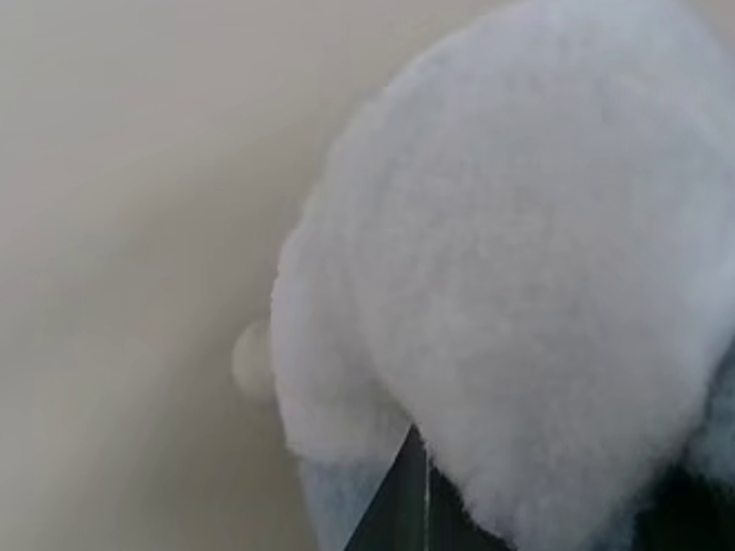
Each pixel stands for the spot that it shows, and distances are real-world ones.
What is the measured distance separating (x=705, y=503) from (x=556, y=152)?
0.029 metres

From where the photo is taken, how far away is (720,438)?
0.061 meters

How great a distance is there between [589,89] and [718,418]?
0.027 meters

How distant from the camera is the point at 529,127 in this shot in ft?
0.226

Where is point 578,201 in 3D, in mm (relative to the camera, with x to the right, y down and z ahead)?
(16, -6, 65)

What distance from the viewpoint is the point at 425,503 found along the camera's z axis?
6.5 centimetres

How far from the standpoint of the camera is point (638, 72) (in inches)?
2.74

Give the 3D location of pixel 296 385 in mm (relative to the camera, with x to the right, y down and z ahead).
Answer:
(-8, 12, 97)

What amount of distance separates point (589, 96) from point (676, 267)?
16mm

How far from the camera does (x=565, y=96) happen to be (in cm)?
6.9

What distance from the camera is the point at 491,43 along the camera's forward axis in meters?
0.074

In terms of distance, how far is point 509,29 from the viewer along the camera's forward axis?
7.5cm

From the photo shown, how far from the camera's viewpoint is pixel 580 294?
0.207ft

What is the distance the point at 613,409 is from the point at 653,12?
35 mm

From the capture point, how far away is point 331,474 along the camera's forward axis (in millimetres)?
95

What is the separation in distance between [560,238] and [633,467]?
18 millimetres

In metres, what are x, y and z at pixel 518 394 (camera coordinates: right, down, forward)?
(0.011, 0.009, 0.064)
